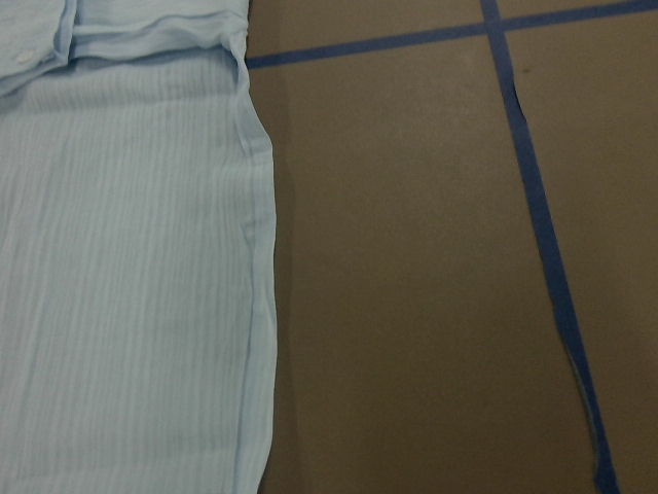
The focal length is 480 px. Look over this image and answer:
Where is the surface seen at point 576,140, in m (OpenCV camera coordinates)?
(0.133, -0.057, 0.257)

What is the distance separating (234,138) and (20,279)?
0.481 feet

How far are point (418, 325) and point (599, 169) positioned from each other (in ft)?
0.418

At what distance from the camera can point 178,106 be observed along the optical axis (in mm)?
303

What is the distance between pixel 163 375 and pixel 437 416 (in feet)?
0.443

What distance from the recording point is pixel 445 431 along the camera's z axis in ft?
0.697

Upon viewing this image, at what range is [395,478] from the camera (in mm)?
208

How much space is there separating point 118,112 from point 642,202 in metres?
0.310

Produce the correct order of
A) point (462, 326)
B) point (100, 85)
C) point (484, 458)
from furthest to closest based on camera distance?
point (100, 85), point (462, 326), point (484, 458)

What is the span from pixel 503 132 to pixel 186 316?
0.200 meters

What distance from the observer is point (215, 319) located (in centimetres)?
24.7

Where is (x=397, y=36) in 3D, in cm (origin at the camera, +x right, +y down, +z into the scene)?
(4.3, -13.3, 30.2)

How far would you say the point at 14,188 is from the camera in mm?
296

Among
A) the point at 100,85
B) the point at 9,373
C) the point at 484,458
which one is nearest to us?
the point at 484,458

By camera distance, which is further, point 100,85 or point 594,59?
point 100,85

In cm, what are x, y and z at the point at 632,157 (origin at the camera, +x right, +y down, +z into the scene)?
(15.9, -4.6, 24.9)

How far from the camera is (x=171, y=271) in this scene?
0.855 ft

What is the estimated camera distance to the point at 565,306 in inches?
8.87

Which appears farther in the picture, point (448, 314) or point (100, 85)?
point (100, 85)

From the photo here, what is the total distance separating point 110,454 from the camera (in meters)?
0.228

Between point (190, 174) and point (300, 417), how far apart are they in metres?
0.153

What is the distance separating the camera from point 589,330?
0.220 m

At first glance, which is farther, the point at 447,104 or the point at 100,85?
the point at 100,85
